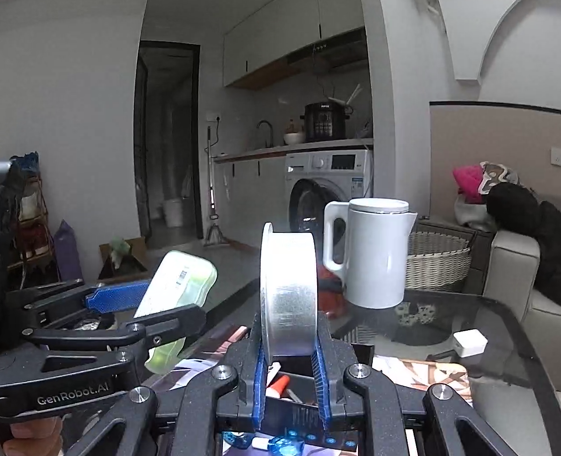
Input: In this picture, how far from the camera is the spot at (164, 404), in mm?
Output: About 62 mm
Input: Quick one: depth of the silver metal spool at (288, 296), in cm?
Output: About 9.2 cm
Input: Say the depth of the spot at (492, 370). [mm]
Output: About 284 mm
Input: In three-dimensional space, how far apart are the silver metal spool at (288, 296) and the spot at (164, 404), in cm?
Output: About 5.5 cm
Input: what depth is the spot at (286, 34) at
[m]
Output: About 1.763 m
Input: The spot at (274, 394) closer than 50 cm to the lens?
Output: Yep
